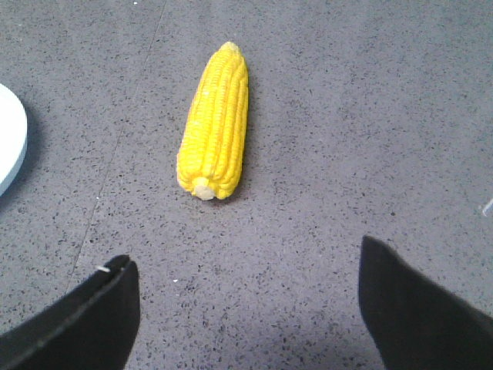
Measured against the claw, the corn located at <209, 158> lies left.
The distance from the fingertips to the plate located at <12, 113> is 12.4 inches.
The corn located at <209, 158> lies ahead of the gripper tips, along the gripper axis, by 6.6 inches.
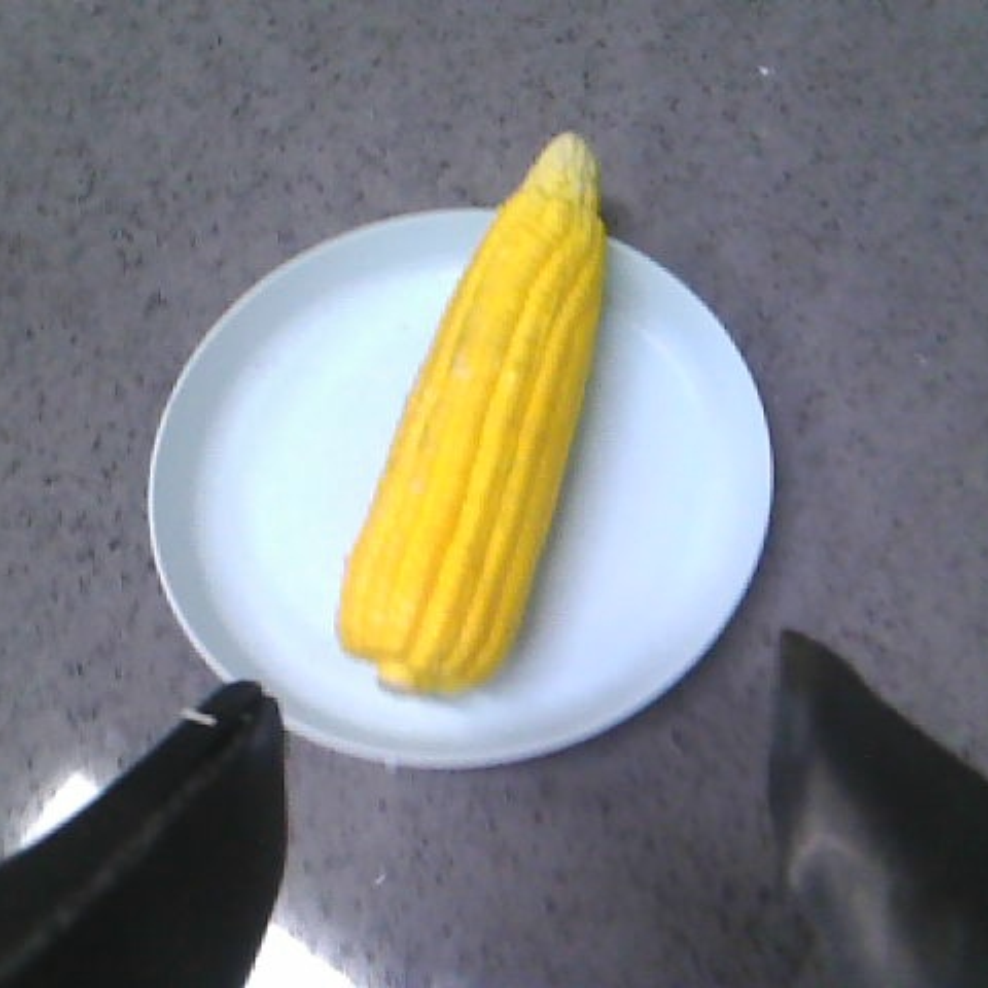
Measured against the claw, the corn located at <447, 550> lies left.
The distance from the fingertips to the plate located at <283, 406> is 9.3 inches.
The corn located at <447, 550> lies ahead of the gripper tips, along the gripper axis, by 5.6 inches.
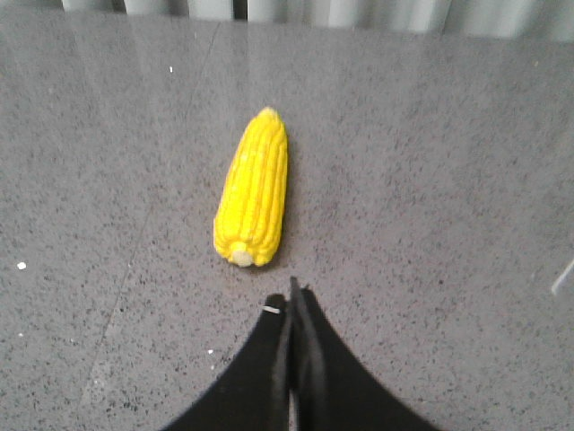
Measured against the claw, the corn located at <247, 220> lies left.
The corn located at <247, 220> lies ahead of the gripper tips, along the gripper axis, by 7.6 inches.
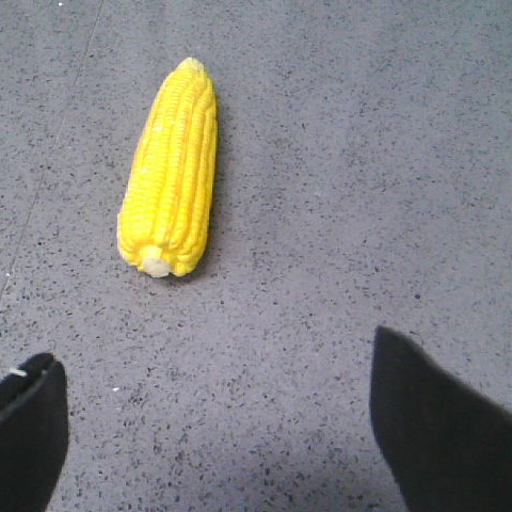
Measured against the claw, the corn located at <166, 203> lies left.
The corn located at <166, 203> lies ahead of the gripper tips, along the gripper axis, by 6.8 inches.
